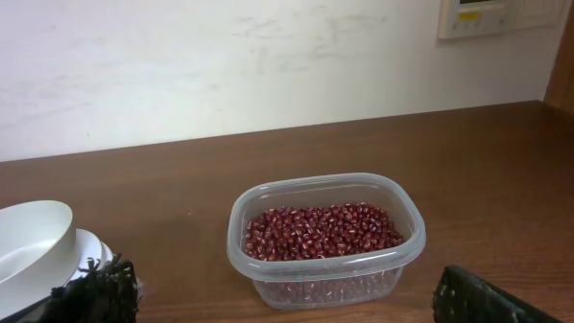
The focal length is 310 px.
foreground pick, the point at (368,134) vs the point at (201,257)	The point at (201,257).
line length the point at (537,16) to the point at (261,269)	65.2 cm.
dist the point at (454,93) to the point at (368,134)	20.9 cm.
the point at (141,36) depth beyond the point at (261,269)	30.6 cm.
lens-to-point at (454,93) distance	61.2 cm.
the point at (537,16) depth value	54.3 cm.
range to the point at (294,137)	58.9 cm.
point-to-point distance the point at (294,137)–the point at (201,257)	31.0 cm.
